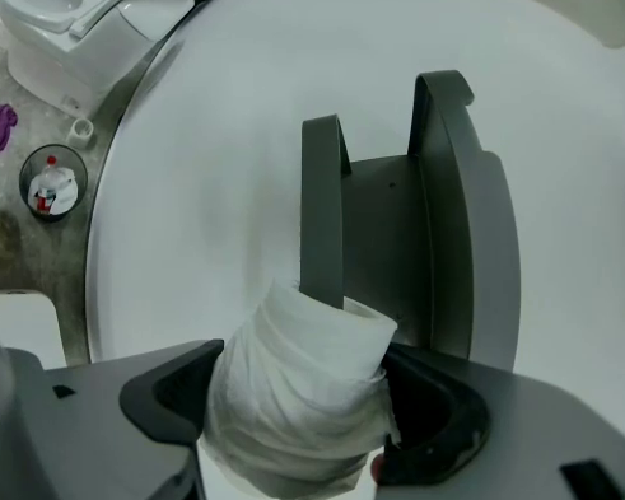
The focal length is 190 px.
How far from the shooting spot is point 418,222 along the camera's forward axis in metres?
0.15

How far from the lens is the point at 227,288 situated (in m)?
0.20

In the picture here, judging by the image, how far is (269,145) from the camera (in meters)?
0.20

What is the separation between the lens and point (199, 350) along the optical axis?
2.49 inches

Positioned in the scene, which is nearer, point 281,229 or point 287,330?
point 287,330

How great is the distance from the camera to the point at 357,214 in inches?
6.48

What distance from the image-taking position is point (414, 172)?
0.15 metres

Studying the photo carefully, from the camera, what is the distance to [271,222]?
19.1 centimetres

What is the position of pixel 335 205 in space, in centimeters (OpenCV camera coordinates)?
(1.1, -2.2, 9.3)

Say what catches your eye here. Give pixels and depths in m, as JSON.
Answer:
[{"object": "dark holder", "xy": [399, 215], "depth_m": 0.154}, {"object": "new roll", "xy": [297, 393], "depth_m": 0.060}]

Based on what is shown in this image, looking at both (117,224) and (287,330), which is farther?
(117,224)

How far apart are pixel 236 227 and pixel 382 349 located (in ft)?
0.62

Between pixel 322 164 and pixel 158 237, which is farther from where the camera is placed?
pixel 158 237

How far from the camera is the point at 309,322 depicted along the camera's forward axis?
0.214 feet

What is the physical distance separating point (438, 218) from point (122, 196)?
0.64 meters

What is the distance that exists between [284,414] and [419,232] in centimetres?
15.1

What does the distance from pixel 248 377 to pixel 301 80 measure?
29.7 cm

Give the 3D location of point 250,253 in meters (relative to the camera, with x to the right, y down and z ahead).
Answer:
(-0.066, 0.004, 0.197)
